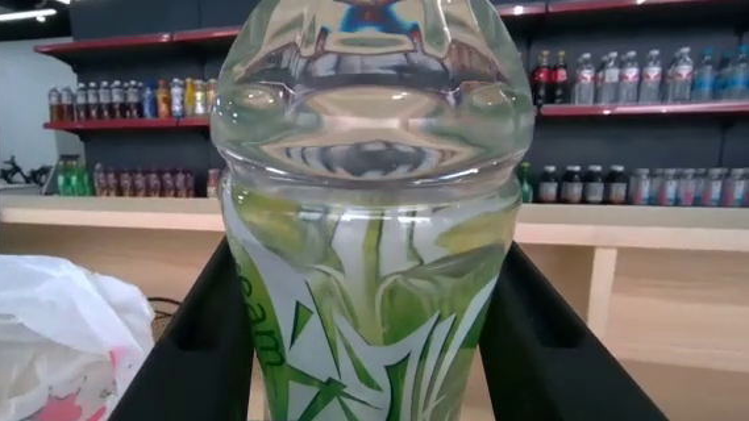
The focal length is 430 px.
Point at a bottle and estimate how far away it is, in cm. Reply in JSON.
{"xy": [653, 70], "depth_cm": 145.8}
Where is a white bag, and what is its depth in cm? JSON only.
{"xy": [33, 344], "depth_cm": 44.3}
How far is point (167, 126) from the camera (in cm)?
202.3
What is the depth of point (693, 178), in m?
1.549
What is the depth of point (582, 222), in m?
0.406
